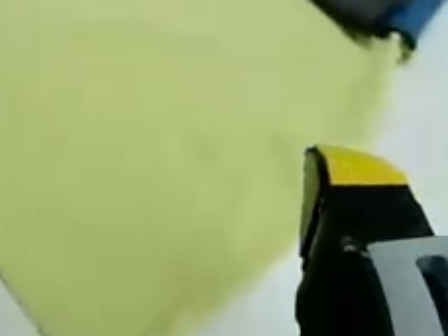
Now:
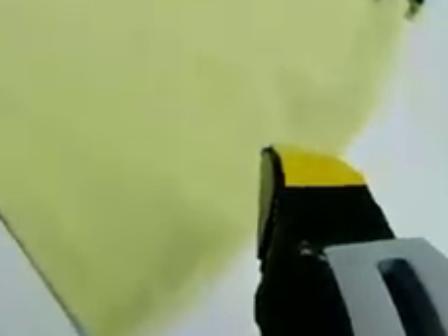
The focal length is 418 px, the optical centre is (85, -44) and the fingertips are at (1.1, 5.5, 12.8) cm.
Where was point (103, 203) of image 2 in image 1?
[96, 264]
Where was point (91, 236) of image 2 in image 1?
[85, 295]
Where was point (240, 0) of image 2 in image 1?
[230, 59]
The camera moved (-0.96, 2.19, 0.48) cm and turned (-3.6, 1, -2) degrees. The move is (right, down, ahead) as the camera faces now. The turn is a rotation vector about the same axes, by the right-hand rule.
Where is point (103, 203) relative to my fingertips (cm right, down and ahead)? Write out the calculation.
Match in image 1: (96, 264)
Lens distortion: too large to triangulate
Estimated depth: about 14.7 cm
Right of the camera: about 0.7 cm
Down from the camera: about 9.9 cm
From the fingertips = (right, down, depth) - fingertips = (0.7, 9.9, 14.7) - (1.1, 5.5, 12.8) = (-0.4, 4.4, 1.9) cm
Between the fingers? no
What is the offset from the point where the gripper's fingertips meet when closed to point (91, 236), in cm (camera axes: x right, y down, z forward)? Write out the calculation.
Match in image 1: (85, 295)
Lens distortion: too large to triangulate
Estimated depth: about 13.6 cm
Right of the camera: about 0.2 cm
Down from the camera: about 10.9 cm
From the fingertips = (right, down, depth) - fingertips = (0.2, 10.9, 13.6) - (1.1, 5.5, 12.8) = (-0.9, 5.4, 0.8) cm
Between the fingers? no
